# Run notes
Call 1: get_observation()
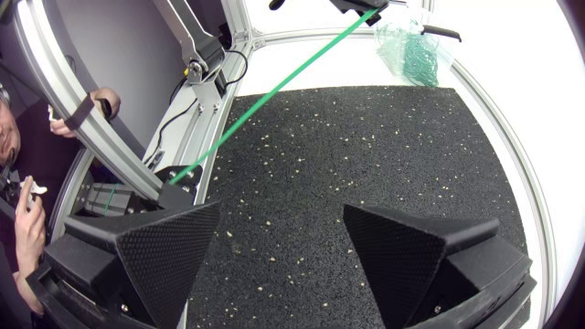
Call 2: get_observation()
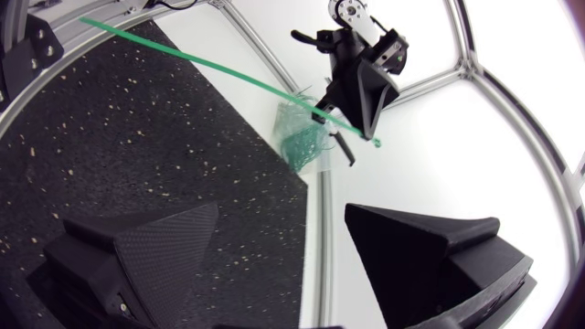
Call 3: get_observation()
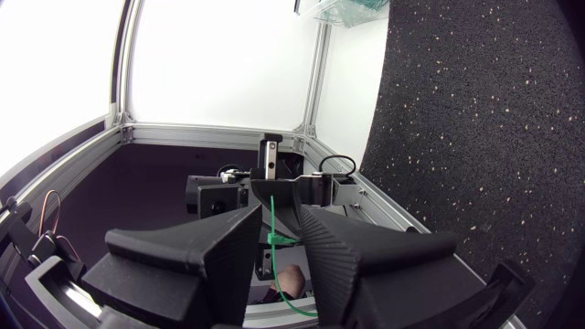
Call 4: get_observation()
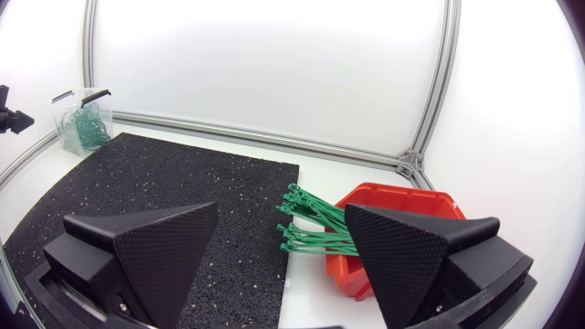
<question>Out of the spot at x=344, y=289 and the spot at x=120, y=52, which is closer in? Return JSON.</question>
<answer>{"result": "spot at x=344, y=289"}</answer>
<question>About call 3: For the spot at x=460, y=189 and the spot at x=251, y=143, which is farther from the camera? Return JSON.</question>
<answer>{"result": "spot at x=251, y=143"}</answer>
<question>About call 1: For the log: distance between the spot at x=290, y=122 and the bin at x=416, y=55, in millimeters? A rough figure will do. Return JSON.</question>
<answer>{"result_mm": 342}</answer>
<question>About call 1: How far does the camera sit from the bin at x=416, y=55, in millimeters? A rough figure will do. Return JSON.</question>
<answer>{"result_mm": 372}</answer>
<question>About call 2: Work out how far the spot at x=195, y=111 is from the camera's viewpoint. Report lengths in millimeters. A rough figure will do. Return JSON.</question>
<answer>{"result_mm": 339}</answer>
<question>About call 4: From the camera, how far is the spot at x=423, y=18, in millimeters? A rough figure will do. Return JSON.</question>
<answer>{"result_mm": 402}</answer>
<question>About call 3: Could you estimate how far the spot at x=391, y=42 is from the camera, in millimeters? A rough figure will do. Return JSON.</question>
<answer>{"result_mm": 386}</answer>
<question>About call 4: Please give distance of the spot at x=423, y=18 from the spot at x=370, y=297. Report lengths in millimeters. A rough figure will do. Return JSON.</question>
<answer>{"result_mm": 690}</answer>
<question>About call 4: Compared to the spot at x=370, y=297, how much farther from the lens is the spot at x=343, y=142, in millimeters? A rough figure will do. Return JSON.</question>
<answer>{"result_mm": 381}</answer>
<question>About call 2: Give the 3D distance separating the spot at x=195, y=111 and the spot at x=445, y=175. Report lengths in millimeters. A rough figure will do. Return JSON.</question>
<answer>{"result_mm": 655}</answer>
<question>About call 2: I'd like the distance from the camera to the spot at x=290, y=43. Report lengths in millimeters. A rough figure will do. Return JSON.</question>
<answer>{"result_mm": 680}</answer>
